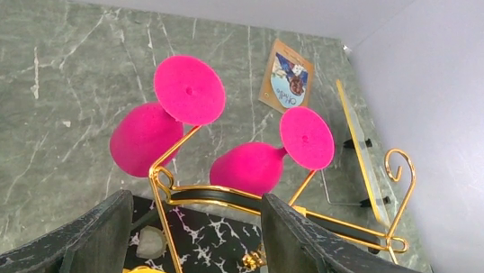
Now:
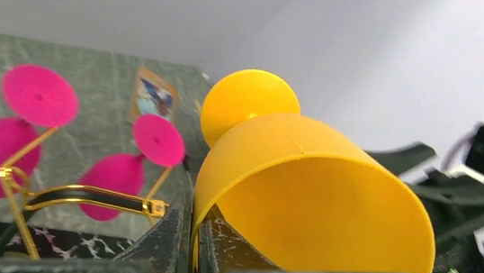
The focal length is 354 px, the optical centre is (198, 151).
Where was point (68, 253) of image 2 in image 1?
[197, 233]
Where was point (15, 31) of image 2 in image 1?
[157, 8]
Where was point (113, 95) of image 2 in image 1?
[247, 72]
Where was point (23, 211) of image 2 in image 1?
[164, 202]
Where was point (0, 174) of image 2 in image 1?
[150, 174]
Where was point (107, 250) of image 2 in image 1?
[232, 233]
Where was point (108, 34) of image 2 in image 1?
[246, 6]
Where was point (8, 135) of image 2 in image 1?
[155, 125]
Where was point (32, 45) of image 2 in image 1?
[172, 21]
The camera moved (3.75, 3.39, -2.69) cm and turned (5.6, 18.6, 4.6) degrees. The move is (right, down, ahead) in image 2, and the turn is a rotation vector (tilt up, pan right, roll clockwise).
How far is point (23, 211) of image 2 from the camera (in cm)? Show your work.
In image 1: (164, 202)
Lens distortion: small
With the camera's turn undone = (164, 202) rotated by (-5.6, -18.6, -4.6) degrees = (44, 252)
Parallax in y = 252 - 211 = 41 px
Pixels from centre = 252 - 151 = 101 px
Depth = (focal length × move down - pixels from centre × move ahead) / parallax = (354 × 3.39 - 101 × (-2.69)) / 41 = (1200.06 - (-271.69)) / 41 = 1471.75 / 41 = 35.9 cm
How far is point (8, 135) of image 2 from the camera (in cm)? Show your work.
In image 1: (155, 125)
Lens distortion: small
With the camera's turn undone = (155, 125) rotated by (-5.6, -18.6, -4.6) degrees = (28, 168)
Parallax in y = 168 - 135 = 33 px
Pixels from centre = 168 - 151 = 17 px
Depth = (focal length × move down - pixels from centre × move ahead) / parallax = (354 × 3.39 - 17 × (-2.69)) / 33 = (1200.06 - (-45.73)) / 33 = 1245.79 / 33 = 37.8 cm
